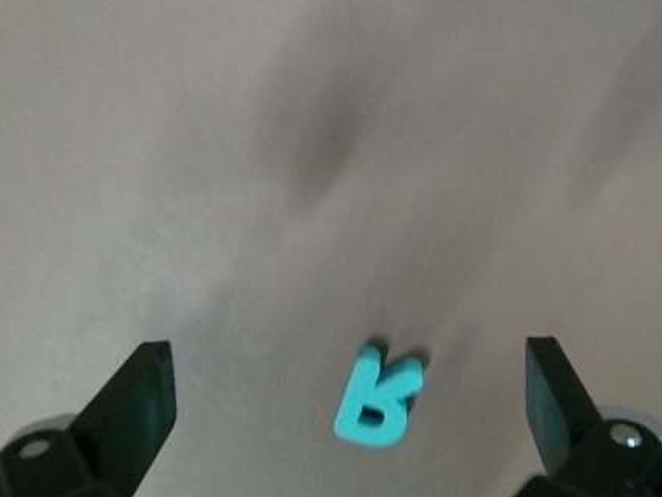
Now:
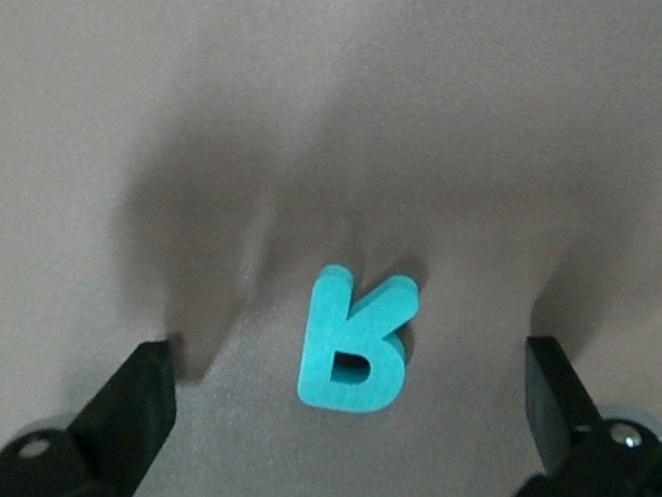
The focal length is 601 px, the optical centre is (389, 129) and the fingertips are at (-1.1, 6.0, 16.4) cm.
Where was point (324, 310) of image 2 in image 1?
[358, 379]
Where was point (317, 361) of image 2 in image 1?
[350, 412]
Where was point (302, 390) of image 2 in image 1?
[337, 426]
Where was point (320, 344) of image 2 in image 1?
[354, 401]
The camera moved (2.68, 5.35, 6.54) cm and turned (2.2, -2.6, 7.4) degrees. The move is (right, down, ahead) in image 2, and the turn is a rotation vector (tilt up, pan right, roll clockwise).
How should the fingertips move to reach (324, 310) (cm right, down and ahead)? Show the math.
In image 1: (358, 379)
Lens distortion: small
Corrected for the turn = (358, 379) rotated by (-2.2, 2.6, -7.4) degrees = (419, 407)
Shift in y = 407 - 310 = 97 px
Pixels from centre = 407 - 129 = 278 px
Depth = (focal length * move down - pixels from centre * move ahead) / shift = (601 * 5.35 - 278 * 6.54) / 97 = (3215.35 - 1818.12) / 97 = 1397.23 / 97 = 14.4 cm
Right of the camera = (x - centre x) * depth / focal length = (324 - 389) * 14.4 / 601 = -1.6 cm
Down from the camera = (y - centre y) * depth / focal length = (310 - 129) * 14.4 / 601 = 4.3 cm
From the fingertips = (right, down, depth) - fingertips = (-1.6, 4.3, 14.4) - (-1.1, 6.0, 16.4) = (-0.5, -1.7, -2.0) cm
Would closing now pinch that exact spot? no
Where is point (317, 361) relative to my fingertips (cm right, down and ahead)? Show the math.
In image 1: (350, 412)
Lens distortion: small
Corrected for the turn = (350, 412) rotated by (-2.2, 2.6, -7.4) degrees = (416, 441)
Shift in x = 416 - 317 = 99 px
Pixels from centre = 416 - 389 = 27 px
Depth = (focal length * move right - pixels from centre * move ahead) / shift = (601 * 2.68 - 27 * 6.54) / 99 = (1610.68 - 176.58) / 99 = 1434.1 / 99 = 14.5 cm
Right of the camera = (x - centre x) * depth / focal length = (317 - 389) * 14.5 / 601 = -1.7 cm
Down from the camera = (y - centre y) * depth / focal length = (361 - 129) * 14.5 / 601 = 5.6 cm
From the fingertips = (right, down, depth) - fingertips = (-1.7, 5.6, 14.5) - (-1.1, 6.0, 16.4) = (-0.6, -0.4, -1.9) cm
Would closing now pinch that exact spot? yes
